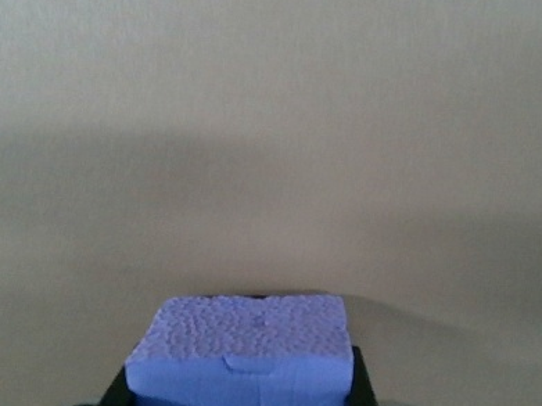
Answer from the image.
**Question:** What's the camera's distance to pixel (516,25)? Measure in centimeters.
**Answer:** 16.4

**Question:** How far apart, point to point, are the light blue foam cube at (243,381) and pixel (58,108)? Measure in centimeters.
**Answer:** 11.3

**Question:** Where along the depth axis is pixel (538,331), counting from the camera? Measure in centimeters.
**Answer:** 18.2

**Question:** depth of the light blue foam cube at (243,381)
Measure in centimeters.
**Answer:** 12.1

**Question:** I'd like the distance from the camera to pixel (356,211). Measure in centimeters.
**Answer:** 17.9

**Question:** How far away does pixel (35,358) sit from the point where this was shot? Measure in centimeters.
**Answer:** 19.9

